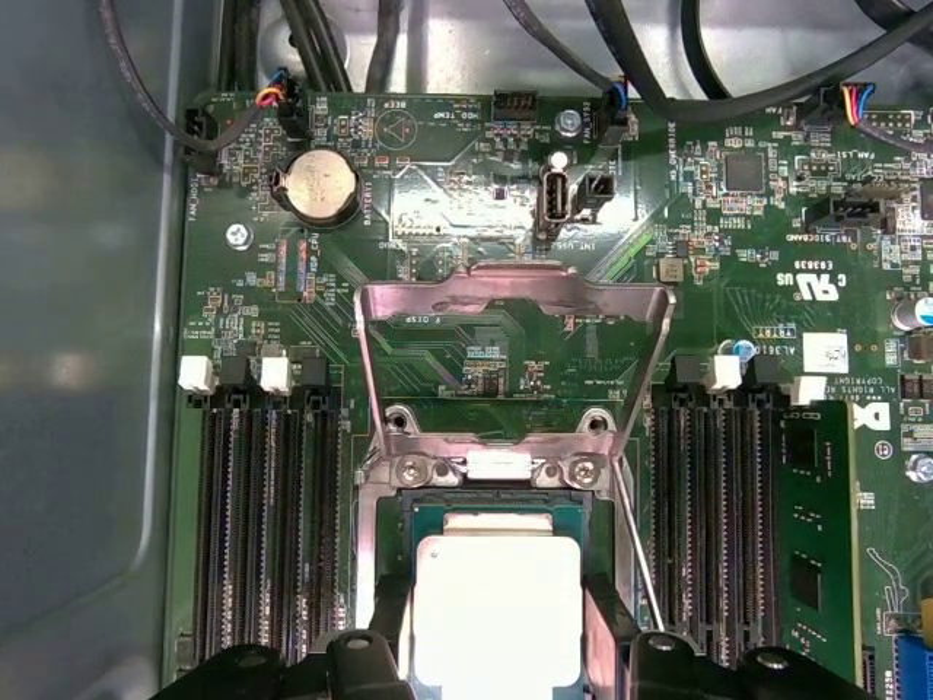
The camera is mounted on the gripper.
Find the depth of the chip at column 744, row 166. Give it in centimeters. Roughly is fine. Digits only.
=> 17
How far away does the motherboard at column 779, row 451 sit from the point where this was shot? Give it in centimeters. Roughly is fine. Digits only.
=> 16
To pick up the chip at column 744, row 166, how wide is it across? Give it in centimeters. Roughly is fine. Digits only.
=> 1
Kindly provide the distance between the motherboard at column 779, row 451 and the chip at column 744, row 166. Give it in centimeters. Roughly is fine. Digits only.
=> 8
